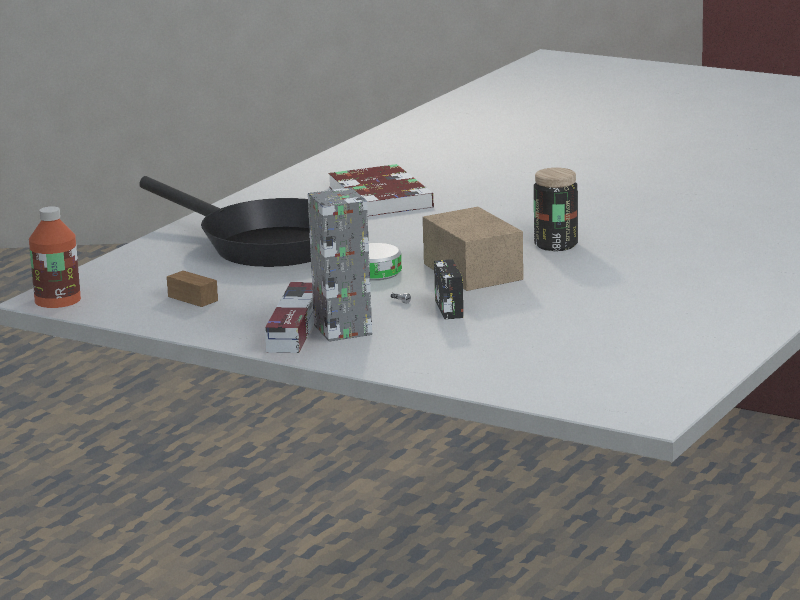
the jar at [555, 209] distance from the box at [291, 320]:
1.8 feet
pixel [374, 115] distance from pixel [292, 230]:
9.3 feet
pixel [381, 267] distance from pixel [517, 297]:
0.7 feet
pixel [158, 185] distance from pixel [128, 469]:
4.8 feet
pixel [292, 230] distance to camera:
11.8 feet
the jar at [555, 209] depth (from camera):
11.2 feet
